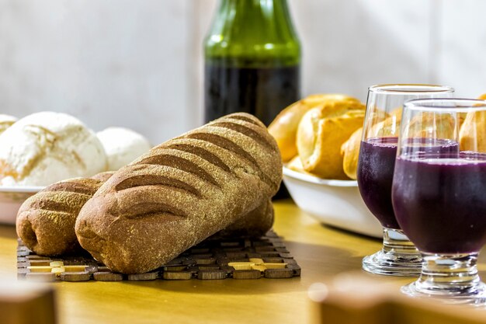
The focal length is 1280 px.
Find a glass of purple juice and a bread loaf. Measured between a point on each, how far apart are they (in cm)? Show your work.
Glass of purple juice: at (383, 172), depth ≈ 92.2 cm
Bread loaf: at (181, 194), depth ≈ 92.3 cm
Gap in the image plane ≈ 14.7 cm
Depth gap = 92.3 - 92.2 = 0.1 cm
Straight-line distance = √(gap in the image plane² + depth gap²) = √(14.7² + 0.1²) = 14.7 cm
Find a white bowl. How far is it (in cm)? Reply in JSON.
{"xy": [332, 202], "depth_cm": 105.7}
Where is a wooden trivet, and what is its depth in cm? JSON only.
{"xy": [180, 268], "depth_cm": 93.3}
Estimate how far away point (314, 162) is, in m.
1.067
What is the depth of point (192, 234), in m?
0.926
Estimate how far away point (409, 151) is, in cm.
83.5
